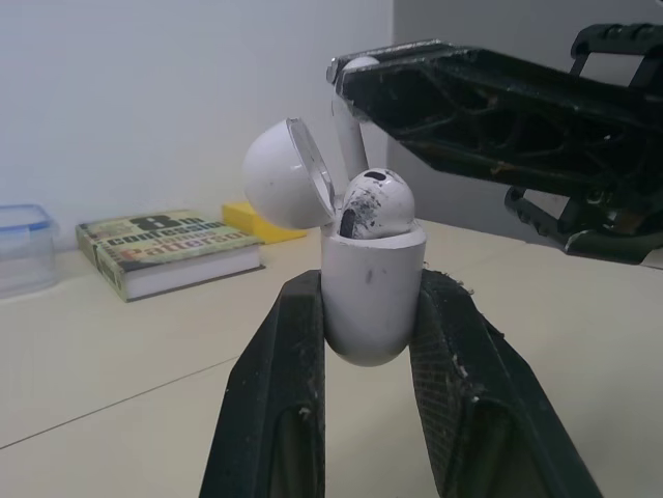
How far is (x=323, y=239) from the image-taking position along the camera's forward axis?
7.7 centimetres

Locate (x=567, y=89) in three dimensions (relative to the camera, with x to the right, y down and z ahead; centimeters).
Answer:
(4.7, -3.2, 8.1)

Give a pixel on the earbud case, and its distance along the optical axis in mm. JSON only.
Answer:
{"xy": [372, 295], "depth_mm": 74}

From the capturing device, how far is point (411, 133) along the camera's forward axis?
8.0 cm

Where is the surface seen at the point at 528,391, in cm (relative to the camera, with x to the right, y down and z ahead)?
(3.0, 2.2, 6.1)

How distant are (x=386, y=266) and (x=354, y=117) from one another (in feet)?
0.105

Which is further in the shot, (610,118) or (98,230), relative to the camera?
(98,230)

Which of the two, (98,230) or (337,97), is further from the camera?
(98,230)

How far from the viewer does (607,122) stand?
0.267ft

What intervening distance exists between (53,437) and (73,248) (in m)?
0.402

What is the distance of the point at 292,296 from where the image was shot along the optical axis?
8.2cm

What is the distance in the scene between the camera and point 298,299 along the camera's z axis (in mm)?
80

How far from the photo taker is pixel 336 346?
8.4 centimetres

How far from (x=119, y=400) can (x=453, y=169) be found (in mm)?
270

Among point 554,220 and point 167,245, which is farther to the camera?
point 167,245

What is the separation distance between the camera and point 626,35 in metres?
0.094

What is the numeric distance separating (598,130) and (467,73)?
31 mm

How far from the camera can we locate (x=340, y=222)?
74 mm
